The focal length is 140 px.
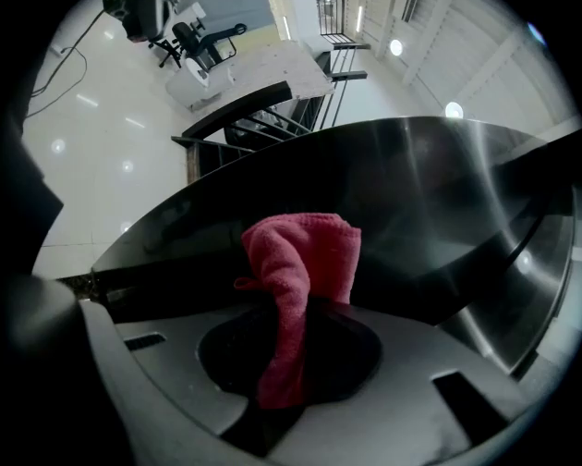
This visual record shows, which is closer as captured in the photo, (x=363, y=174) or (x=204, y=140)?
(x=363, y=174)

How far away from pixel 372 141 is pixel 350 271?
0.116m

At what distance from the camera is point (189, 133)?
106.1 centimetres

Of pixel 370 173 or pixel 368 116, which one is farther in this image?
pixel 368 116

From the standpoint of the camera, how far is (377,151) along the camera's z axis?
10.0cm

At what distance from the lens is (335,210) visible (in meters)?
0.113

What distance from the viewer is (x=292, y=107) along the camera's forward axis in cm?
207.3

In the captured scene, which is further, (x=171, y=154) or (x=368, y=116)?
(x=368, y=116)

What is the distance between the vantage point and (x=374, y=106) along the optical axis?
2.035 meters

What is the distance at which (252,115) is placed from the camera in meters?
1.177

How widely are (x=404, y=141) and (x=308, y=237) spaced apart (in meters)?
0.130

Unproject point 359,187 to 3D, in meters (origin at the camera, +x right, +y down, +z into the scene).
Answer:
(0.059, -0.039, 0.107)

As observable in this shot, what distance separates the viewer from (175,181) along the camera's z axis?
1023mm

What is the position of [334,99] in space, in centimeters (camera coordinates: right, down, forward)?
(85.2, -257.5, 193.6)

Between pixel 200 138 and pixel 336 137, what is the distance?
1.744 m

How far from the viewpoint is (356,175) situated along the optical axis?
0.350ft

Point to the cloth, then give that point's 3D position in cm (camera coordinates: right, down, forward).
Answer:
[297,271], at (0.4, 2.8, 10.0)

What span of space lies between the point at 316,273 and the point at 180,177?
1.582m
